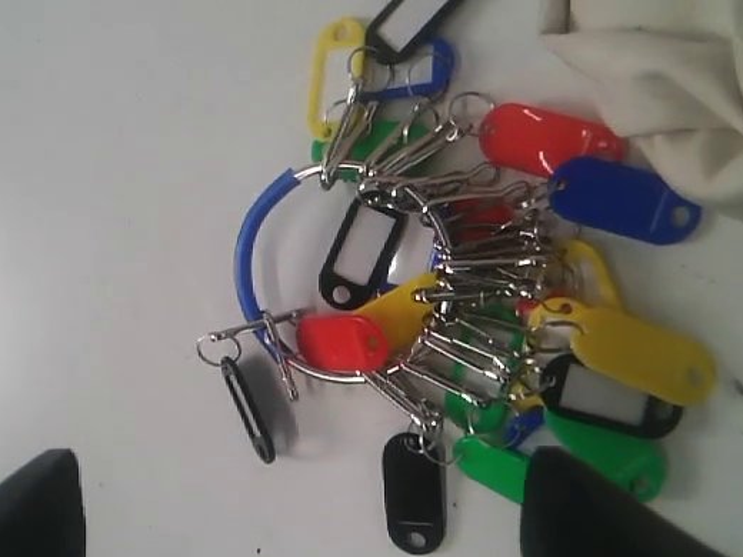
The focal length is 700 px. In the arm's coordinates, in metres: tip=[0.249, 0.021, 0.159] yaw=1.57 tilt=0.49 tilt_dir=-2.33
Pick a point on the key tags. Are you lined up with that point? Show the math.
Key tags: pixel (467, 316)
Where the gripper would land: (439, 390)
Gap right in the picture ≈ 0.010 m
Gap up in the picture ≈ 0.027 m
Picture right, in the arm's axes = (cos(yaw), sin(yaw)) = (cos(1.57), sin(1.57)) = (0.001, 1.000)
Picture up, in the arm's axes = (-sin(yaw), cos(yaw)) = (-1.000, 0.001)
Move = gap right · picture right + gap up · picture up = 0.010 · (0.001, 1.000) + 0.027 · (-1.000, 0.001) = (-0.027, 0.010) m
New position = tip + move = (0.249, 0.021) + (-0.027, 0.010) = (0.222, 0.031) m
Length of the move = √((-0.027)² + 0.010²) = 0.029 m
Lined up (within 0.02 m)? 0.029 ≥ 0.02, so no
